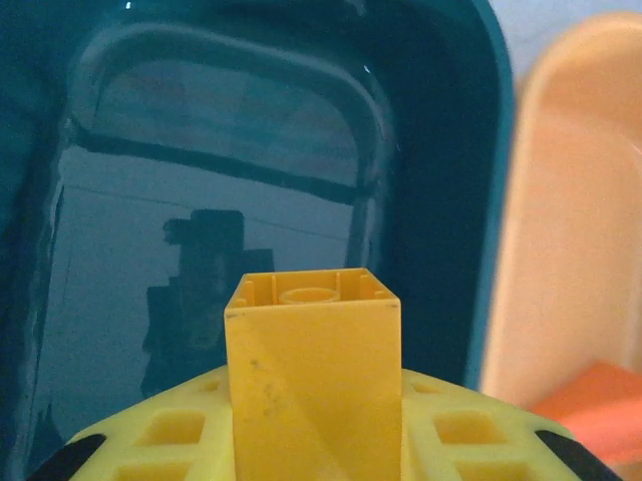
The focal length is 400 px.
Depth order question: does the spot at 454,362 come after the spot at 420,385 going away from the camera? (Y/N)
Y
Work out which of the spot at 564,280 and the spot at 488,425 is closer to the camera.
the spot at 488,425
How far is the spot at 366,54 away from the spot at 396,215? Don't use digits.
seventy millimetres
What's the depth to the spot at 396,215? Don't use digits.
one hundred seventy-five millimetres
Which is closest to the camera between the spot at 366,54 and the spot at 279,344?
the spot at 279,344
